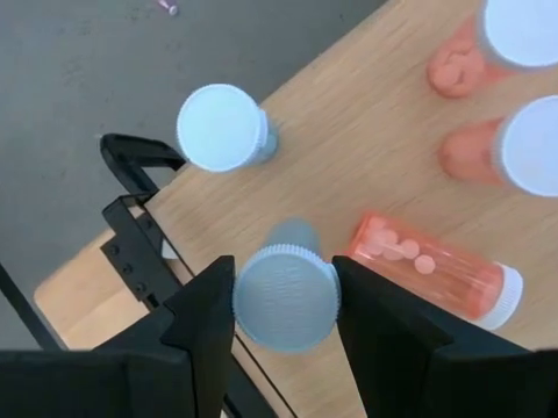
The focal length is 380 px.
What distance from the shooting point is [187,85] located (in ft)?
3.81

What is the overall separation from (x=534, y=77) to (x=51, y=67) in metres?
1.44

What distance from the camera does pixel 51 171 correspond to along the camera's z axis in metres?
1.26

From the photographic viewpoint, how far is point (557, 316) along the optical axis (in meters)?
0.16

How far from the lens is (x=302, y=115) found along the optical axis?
165 millimetres

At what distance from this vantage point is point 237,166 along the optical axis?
0.11m

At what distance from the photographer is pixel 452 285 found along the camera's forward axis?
0.516ft

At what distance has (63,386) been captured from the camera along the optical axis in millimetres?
34

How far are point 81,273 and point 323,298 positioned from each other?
0.34 meters

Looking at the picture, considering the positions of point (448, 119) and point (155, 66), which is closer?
point (448, 119)

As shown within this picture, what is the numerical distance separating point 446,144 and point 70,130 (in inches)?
53.13

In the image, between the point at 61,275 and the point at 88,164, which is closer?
the point at 61,275

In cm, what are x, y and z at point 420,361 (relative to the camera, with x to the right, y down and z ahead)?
(2.3, 2.5, 6.2)

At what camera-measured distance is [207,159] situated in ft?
0.36

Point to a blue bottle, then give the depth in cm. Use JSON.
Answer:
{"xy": [284, 301], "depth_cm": 9.2}

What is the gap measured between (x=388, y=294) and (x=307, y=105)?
10.6 centimetres

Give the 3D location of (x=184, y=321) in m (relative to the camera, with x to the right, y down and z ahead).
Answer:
(-0.017, 0.020, 0.067)

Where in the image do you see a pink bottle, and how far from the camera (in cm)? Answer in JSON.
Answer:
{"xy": [438, 267], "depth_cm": 16.1}

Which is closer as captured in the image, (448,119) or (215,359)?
(215,359)
